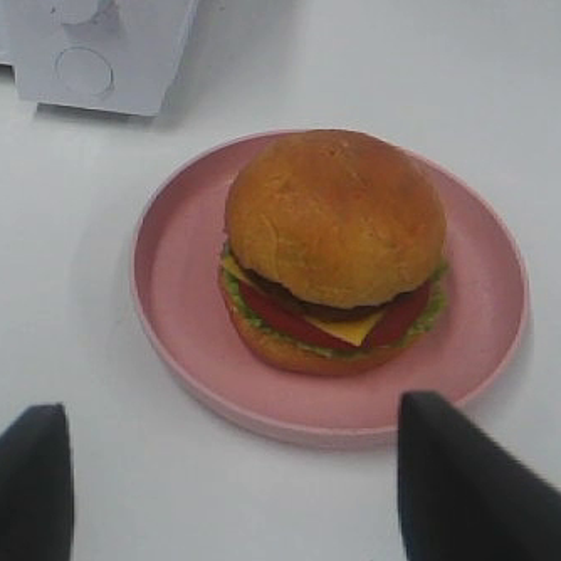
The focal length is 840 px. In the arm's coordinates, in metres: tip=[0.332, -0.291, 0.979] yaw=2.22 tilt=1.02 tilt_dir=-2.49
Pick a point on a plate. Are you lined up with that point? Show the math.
Plate: at (177, 319)
Spot straight below the gripper: below the image
Offset right in the image ~ -0.017 m
Offset up in the image ~ 0.185 m
Image right, in the arm's axes = (cos(yaw), sin(yaw)) = (cos(2.22), sin(2.22)) = (-0.605, 0.797)
Image up, in the arm's axes = (-sin(yaw), cos(yaw)) = (-0.797, -0.605)
Move = offset right * image right + offset up * image up = -0.017 * (-0.605, 0.797) + 0.185 * (-0.797, -0.605) = (-0.137, -0.125) m
New position = tip + move = (0.332, -0.291) + (-0.137, -0.125) = (0.195, -0.416) m
Distance to move = sqrt((-0.137)**2 + (-0.125)**2) = 0.185 m
Lined up (within 0.02 m)? 0.185 >= 0.02, so no
